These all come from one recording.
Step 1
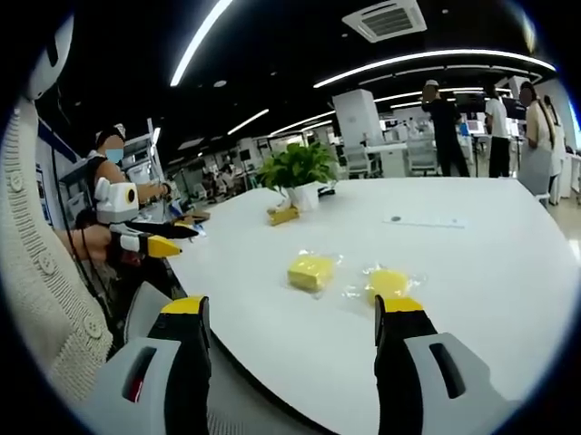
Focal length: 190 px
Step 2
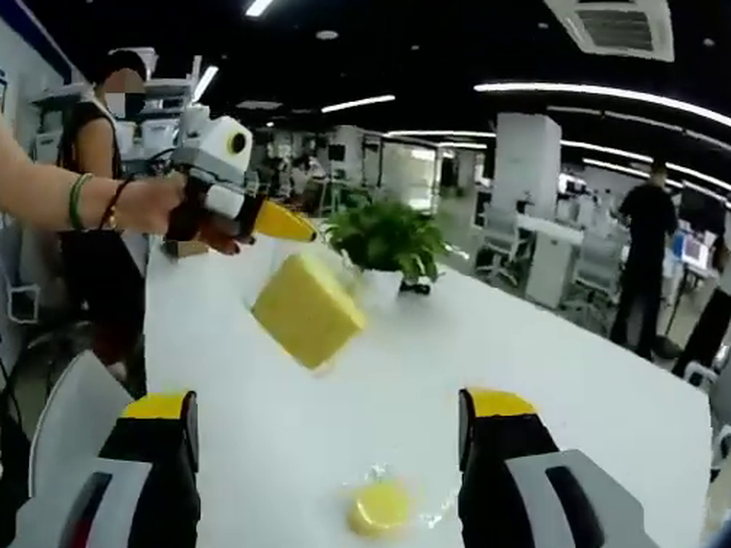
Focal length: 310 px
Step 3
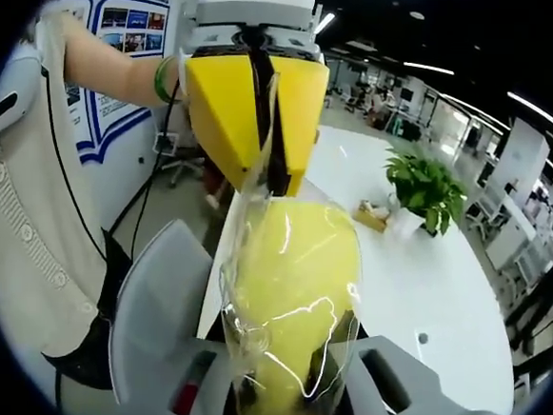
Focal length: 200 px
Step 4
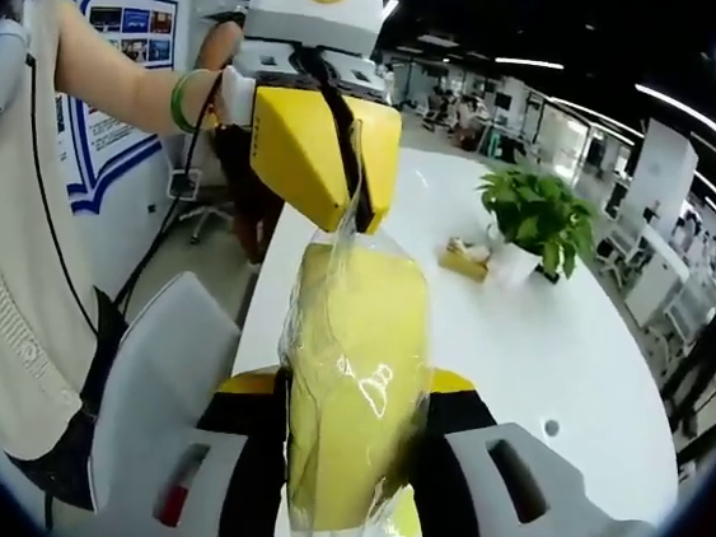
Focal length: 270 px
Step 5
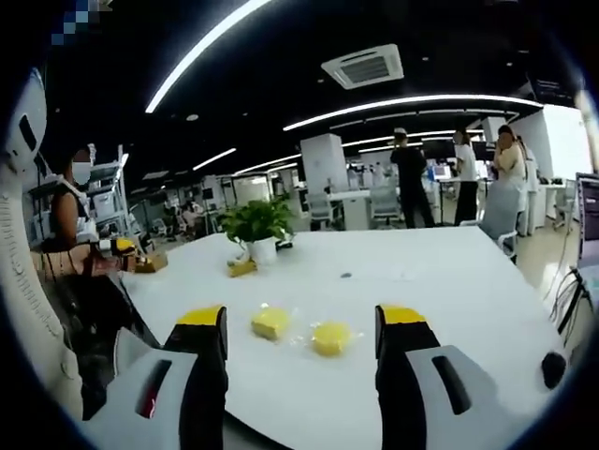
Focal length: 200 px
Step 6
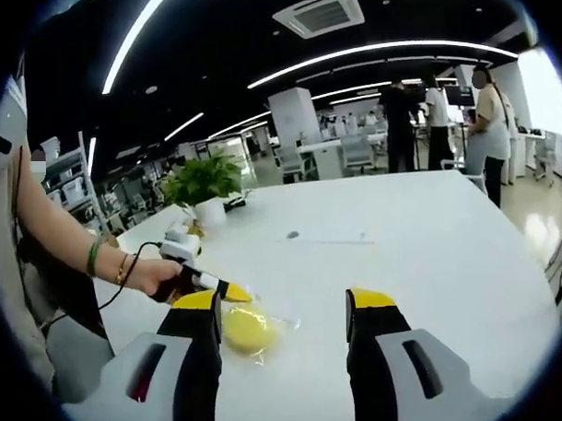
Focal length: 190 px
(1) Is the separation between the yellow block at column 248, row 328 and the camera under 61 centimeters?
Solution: yes
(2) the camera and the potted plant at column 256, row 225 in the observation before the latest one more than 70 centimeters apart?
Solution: yes
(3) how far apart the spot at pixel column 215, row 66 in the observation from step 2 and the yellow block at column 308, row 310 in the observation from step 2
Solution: 467.0 centimeters
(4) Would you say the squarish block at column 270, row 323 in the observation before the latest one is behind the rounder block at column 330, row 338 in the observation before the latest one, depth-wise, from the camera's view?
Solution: yes
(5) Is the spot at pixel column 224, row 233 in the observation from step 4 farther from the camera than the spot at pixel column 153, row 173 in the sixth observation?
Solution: no
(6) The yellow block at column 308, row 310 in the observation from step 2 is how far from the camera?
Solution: 24.5 centimeters
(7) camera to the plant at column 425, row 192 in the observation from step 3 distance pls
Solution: 52.1 centimeters
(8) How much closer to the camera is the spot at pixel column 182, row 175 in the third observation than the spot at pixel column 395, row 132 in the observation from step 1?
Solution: 259.6 centimeters
